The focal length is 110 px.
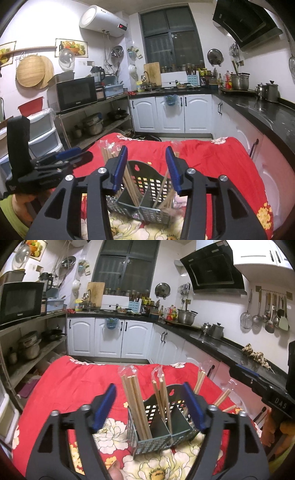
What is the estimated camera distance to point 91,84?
0.963 meters

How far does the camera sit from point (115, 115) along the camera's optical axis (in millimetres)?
1681

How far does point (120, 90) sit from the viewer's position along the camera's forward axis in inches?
65.77

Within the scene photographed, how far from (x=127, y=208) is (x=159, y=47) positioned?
2.541m

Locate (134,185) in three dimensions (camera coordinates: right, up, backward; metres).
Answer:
(-0.027, -0.146, -0.228)

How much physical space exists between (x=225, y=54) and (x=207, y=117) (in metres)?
1.261

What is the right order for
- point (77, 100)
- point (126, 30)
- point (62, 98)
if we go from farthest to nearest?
point (126, 30)
point (77, 100)
point (62, 98)

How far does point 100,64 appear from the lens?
5.293ft

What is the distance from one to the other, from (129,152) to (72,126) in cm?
109.8

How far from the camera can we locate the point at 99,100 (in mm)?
1241

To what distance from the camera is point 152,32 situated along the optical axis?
6.212ft

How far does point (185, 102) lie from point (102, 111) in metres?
1.292

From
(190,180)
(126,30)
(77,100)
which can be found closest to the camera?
(190,180)

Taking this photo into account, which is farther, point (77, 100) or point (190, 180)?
point (77, 100)

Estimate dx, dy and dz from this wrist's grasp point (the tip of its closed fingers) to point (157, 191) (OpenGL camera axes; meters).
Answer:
(0.025, -0.131, -0.104)

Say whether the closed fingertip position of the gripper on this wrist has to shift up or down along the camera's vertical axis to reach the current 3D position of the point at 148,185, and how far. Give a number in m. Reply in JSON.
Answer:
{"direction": "down", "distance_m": 0.106}

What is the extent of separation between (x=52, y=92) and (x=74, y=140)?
23.33 inches

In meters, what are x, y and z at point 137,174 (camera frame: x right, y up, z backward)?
(-0.020, -0.119, -0.234)

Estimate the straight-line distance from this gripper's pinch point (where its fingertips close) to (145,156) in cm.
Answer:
37.3

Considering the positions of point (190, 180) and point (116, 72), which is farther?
point (116, 72)

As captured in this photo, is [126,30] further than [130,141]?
Yes

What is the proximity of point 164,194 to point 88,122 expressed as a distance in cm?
116.0

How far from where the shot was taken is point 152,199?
0.241m

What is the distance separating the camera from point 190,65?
5.906ft

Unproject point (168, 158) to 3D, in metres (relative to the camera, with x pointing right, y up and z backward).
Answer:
(0.021, -0.036, -0.104)

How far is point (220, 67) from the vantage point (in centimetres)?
153.5

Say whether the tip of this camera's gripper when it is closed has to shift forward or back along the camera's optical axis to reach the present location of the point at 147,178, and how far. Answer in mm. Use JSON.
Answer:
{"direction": "forward", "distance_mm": 100}
